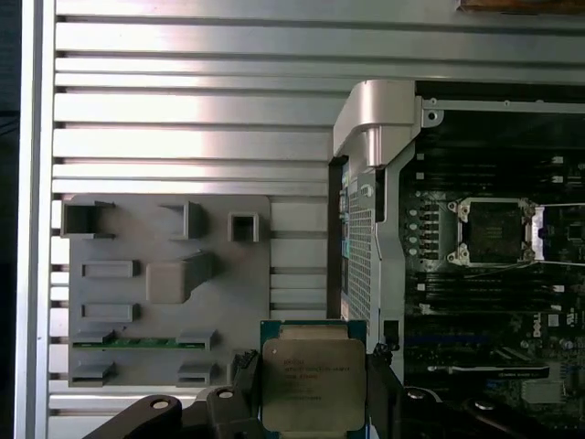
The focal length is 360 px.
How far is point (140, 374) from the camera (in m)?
0.392
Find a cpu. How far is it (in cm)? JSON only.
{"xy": [312, 383], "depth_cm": 14.9}
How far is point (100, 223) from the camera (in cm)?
39.4
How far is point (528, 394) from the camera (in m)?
0.382
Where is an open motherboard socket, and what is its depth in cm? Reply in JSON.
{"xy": [494, 234], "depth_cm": 38.7}
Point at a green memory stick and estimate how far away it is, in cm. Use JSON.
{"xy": [138, 344], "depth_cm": 37.8}
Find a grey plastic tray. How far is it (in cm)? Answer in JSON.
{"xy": [164, 284], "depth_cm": 25.6}
